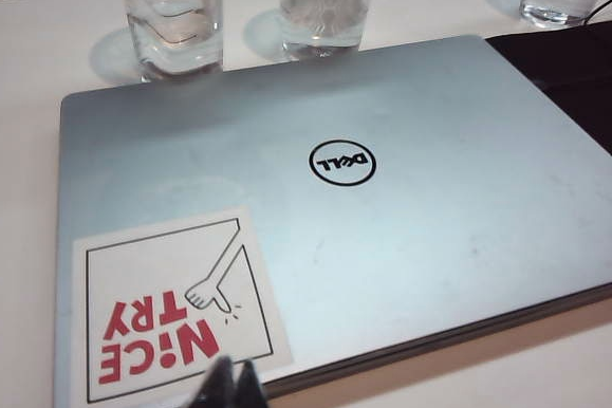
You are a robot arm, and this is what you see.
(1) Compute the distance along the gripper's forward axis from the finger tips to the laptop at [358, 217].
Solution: 15.4cm.
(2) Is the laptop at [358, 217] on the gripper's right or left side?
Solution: Right.
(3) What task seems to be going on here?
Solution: It isn't clear, but the gripper is close to the sticker corner of the closed laptop and may be about to interact with it.
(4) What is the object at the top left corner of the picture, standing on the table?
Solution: A clear drinking glass
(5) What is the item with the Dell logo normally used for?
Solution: It is a laptop, normally used for computing tasks such as writing, browsing and running programs.
